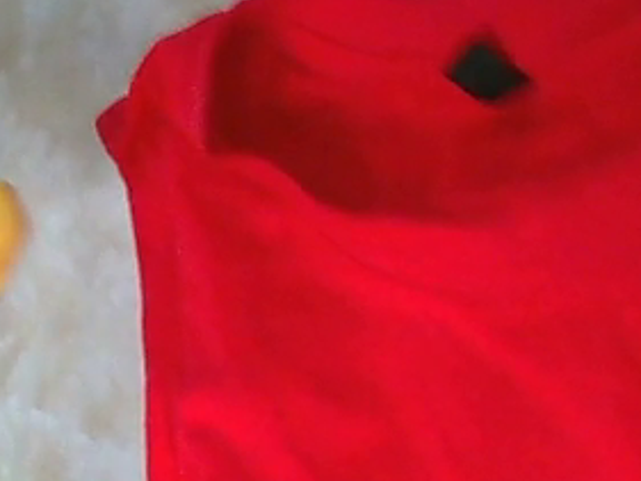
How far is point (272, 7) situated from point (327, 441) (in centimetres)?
11.9

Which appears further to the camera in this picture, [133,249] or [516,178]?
[133,249]

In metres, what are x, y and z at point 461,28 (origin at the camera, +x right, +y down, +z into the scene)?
(0.034, -0.051, 0.218)

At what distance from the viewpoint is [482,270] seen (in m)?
0.206

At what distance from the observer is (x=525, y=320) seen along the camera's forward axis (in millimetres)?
199

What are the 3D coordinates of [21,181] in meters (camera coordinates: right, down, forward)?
(-0.126, -0.025, 0.397)

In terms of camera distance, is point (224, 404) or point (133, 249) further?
point (133, 249)

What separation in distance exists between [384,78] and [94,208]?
0.162 meters

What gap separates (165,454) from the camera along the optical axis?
0.302 meters

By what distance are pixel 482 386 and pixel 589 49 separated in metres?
0.081

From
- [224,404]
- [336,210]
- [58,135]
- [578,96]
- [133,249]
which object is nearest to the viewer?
[578,96]

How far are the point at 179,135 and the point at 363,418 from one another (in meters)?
0.109

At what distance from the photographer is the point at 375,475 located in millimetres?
235

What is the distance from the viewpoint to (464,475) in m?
0.214

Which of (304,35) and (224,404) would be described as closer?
(304,35)

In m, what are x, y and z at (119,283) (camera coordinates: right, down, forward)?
(-0.074, 0.017, 0.345)

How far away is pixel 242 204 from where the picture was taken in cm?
27.0

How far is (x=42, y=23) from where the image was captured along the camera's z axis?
1.283 ft

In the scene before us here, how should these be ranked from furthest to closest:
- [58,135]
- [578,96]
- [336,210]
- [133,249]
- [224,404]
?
[58,135]
[133,249]
[224,404]
[336,210]
[578,96]

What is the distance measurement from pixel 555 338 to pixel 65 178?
242 millimetres

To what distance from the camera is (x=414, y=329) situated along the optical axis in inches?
8.84

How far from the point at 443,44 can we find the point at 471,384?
0.273ft

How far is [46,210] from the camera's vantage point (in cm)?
38.2
